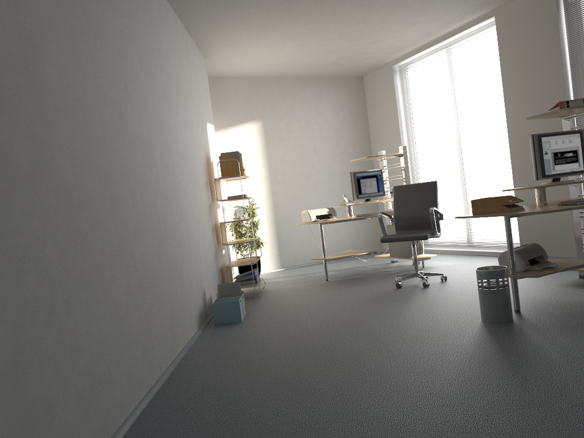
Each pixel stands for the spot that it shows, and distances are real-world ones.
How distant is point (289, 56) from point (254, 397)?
5.30 meters

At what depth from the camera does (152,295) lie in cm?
317

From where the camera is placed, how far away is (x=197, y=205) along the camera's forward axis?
4.91 meters

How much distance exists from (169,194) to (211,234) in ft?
5.21

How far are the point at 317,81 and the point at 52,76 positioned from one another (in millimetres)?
6407

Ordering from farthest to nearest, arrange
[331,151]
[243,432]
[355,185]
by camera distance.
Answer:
1. [331,151]
2. [355,185]
3. [243,432]

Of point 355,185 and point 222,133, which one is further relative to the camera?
point 222,133

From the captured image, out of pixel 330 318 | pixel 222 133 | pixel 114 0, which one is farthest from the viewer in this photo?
pixel 222 133

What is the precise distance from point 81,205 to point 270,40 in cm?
442

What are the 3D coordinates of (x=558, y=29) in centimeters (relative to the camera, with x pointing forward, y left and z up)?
(537, -283, 201)

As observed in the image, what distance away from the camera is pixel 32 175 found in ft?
6.26

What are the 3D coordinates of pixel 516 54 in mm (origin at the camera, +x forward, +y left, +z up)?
(5857, -2606, 1906)

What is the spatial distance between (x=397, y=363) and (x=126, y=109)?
223 centimetres

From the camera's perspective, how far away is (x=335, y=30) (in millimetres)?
6071

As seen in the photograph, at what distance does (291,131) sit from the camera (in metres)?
7.97

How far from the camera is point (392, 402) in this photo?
2.39 meters

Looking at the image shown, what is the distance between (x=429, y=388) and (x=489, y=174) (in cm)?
481

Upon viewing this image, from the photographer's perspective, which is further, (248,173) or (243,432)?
(248,173)

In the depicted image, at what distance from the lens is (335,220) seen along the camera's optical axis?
6.01 meters

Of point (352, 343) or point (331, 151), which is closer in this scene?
point (352, 343)

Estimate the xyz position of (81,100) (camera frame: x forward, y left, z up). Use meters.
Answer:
(2.45, 1.02, 0.57)

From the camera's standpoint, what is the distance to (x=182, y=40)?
5180 millimetres

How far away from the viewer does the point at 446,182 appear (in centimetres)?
739
